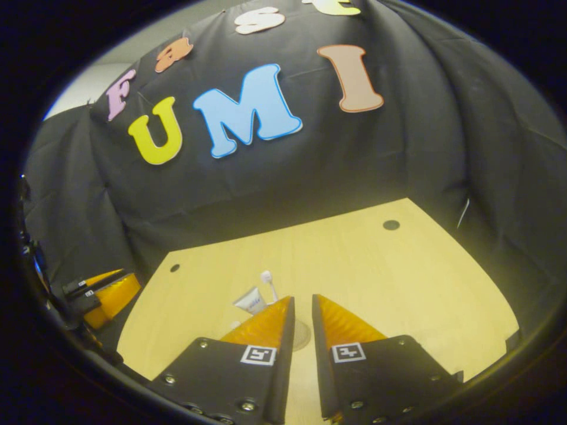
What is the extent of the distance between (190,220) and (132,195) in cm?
35.0

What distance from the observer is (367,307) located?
0.735ft

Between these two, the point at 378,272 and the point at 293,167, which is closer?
the point at 378,272

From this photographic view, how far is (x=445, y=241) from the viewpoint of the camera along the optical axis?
268 mm

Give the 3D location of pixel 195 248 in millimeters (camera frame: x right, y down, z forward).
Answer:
(-285, 125, 569)

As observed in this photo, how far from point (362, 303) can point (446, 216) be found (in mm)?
665

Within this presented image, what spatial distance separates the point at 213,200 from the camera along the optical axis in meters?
0.673

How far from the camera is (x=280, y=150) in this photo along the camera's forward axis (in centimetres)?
57.9

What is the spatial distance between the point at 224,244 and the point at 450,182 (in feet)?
2.748

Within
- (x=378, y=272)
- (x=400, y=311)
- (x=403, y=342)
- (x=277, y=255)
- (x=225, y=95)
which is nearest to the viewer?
(x=403, y=342)

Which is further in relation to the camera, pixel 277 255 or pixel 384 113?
pixel 384 113

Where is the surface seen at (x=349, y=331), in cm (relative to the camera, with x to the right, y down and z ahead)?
(3.5, 7.2, 8.1)

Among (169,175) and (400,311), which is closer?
(400,311)

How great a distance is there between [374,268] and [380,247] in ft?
0.201

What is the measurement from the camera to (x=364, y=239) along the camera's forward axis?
0.372 m

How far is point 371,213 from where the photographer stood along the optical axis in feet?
1.495

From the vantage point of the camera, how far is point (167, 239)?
0.754 meters

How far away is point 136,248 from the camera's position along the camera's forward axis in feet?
2.478

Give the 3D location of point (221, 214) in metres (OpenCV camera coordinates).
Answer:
(-0.228, 0.004, 0.689)

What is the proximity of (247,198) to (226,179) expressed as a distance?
103 mm

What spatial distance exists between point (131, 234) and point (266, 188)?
0.752 meters

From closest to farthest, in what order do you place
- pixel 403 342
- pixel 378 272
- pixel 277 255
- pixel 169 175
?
pixel 403 342 → pixel 378 272 → pixel 277 255 → pixel 169 175

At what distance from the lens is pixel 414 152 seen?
0.551 metres
